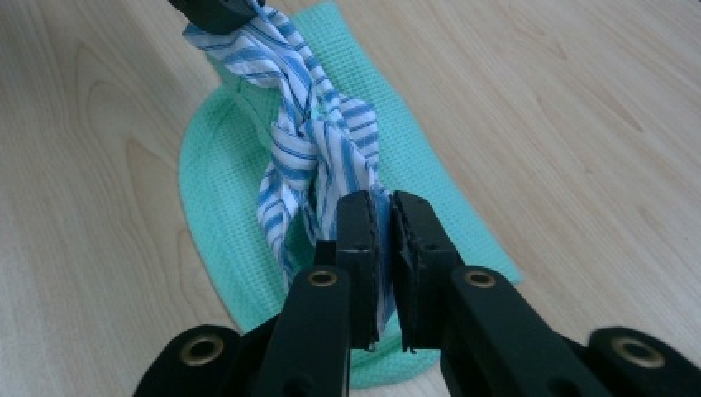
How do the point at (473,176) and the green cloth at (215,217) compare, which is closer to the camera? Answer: green cloth at (215,217)
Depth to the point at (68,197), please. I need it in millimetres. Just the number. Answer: 163
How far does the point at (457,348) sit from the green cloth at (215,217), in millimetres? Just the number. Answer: 131
